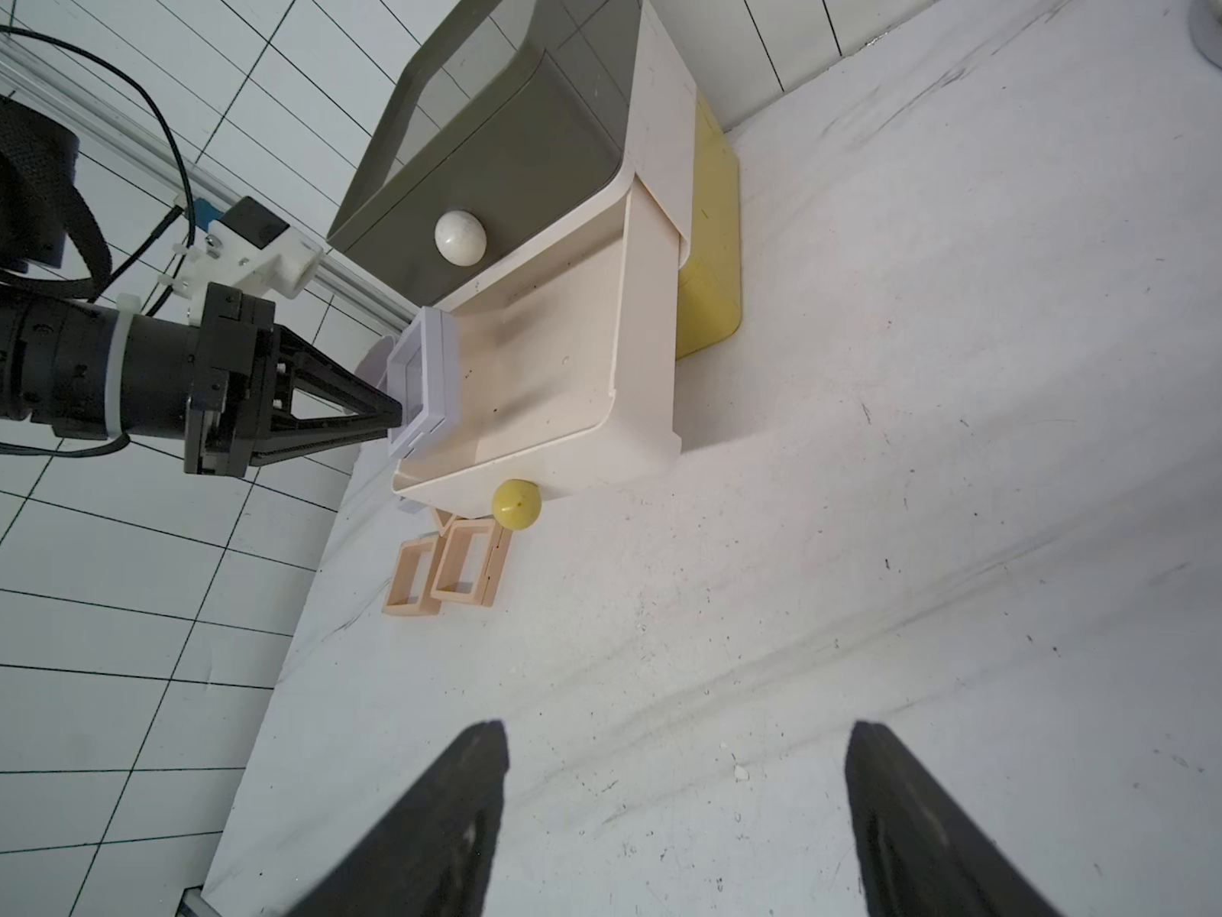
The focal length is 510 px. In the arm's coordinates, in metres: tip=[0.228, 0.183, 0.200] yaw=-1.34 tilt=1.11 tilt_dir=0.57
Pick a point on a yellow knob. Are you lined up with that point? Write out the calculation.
Yellow knob: at (519, 498)
Spot straight below the gripper: (918, 777)
Gap right in the picture ≈ -0.167 m
Gap up in the picture ≈ 0.131 m
Picture right, in the arm's axes = (cos(yaw), sin(yaw)) = (cos(-1.34), sin(-1.34)) = (0.229, -0.973)
Picture up, in the arm's axes = (-sin(yaw), cos(yaw)) = (0.973, 0.229)
Move = gap right × picture right + gap up × picture up = -0.167 × (0.229, -0.973) + 0.131 × (0.973, 0.229) = (0.089, 0.192) m
New position = tip + move = (0.228, 0.183) + (0.089, 0.192) = (0.317, 0.375) m
Distance to move = √(0.089² + 0.192²) = 0.212 m
Lined up (within 0.02 m)? 0.212 ≥ 0.02, so no
